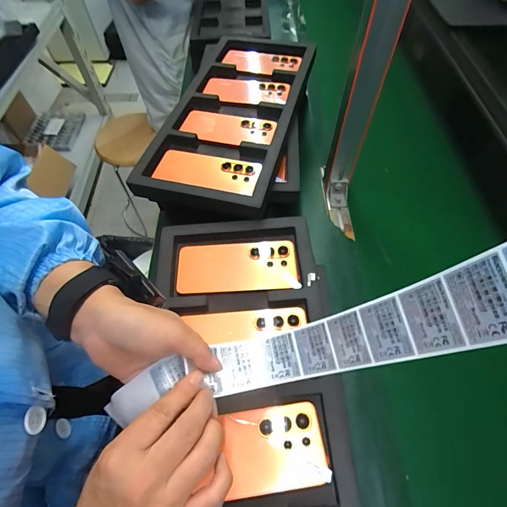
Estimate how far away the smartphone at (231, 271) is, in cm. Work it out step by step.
Edges: (176, 270), (297, 264)
Actual size across the line of sight ≈ 17.7 cm
Size in pixels = sqrt((297 - 176)^2 + (270 - 264)^2) = 121 px
Focal length ≈ 320 px
Depth = focal length * actual size / size in pixels = 320 * 17.7 / 121 = 46.8 cm
